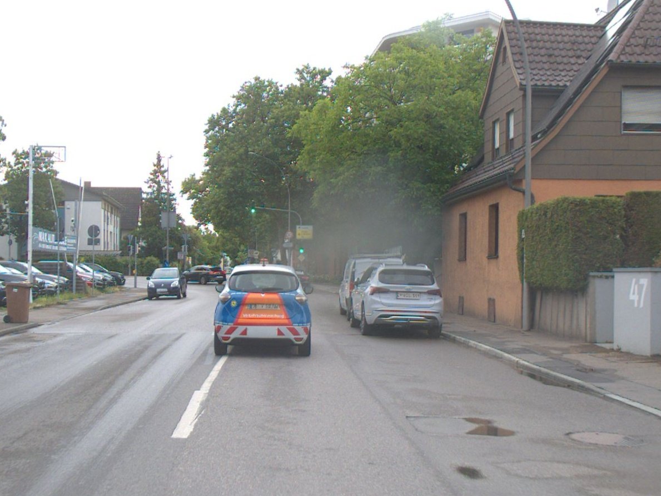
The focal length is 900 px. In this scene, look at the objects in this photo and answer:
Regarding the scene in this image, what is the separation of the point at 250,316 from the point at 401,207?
1759 centimetres

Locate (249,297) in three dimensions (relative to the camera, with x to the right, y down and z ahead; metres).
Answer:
(-1.35, 0.78, 14.92)

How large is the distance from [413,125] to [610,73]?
29.2 ft

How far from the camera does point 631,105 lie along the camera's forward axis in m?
23.3

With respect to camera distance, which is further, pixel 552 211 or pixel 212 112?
pixel 212 112

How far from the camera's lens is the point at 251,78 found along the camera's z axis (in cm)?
7607

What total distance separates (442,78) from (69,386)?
21.7 metres

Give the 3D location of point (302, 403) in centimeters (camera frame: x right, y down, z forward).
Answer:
(-31, 168, 1011)

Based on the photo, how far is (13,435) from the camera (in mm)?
8319

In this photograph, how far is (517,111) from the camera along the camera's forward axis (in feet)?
86.1

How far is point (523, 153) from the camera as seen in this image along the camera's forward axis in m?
23.7

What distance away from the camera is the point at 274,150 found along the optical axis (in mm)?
70785

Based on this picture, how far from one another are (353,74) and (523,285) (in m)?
11.9

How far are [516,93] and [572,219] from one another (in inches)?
335

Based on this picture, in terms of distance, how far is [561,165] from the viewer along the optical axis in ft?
75.5

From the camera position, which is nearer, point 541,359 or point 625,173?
point 541,359

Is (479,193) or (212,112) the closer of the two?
(479,193)

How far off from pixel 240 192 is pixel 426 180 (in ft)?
134

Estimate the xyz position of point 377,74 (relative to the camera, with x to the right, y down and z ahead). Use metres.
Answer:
(1.61, -5.67, 31.02)

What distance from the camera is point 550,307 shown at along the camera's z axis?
2170 centimetres

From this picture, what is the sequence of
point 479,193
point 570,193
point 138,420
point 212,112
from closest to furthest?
1. point 138,420
2. point 570,193
3. point 479,193
4. point 212,112

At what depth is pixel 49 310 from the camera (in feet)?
102

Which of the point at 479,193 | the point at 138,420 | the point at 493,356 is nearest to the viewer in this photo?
the point at 138,420
